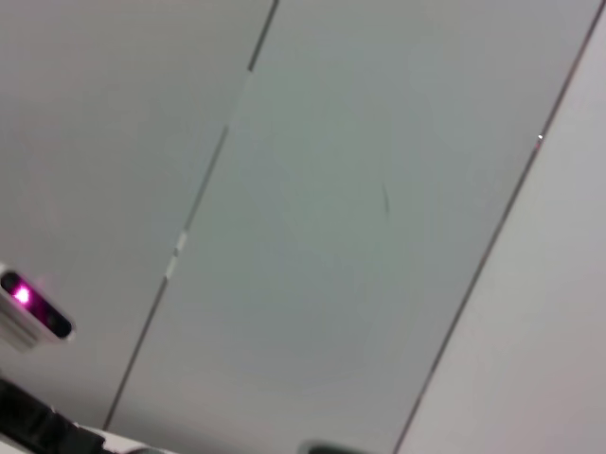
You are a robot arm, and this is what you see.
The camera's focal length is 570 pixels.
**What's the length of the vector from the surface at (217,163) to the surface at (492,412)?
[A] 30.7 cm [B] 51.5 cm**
[B] 51.5 cm

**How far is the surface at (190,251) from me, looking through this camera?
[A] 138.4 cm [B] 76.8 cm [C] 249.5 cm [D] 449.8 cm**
[B] 76.8 cm

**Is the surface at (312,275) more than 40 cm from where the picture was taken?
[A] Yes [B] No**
[A] Yes

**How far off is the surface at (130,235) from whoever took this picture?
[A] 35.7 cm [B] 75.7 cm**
[B] 75.7 cm

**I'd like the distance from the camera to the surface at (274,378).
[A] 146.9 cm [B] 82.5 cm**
[B] 82.5 cm

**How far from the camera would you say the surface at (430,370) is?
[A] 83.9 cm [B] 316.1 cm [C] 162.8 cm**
[A] 83.9 cm

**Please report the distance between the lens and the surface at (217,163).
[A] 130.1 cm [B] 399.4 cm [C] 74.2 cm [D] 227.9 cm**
[C] 74.2 cm

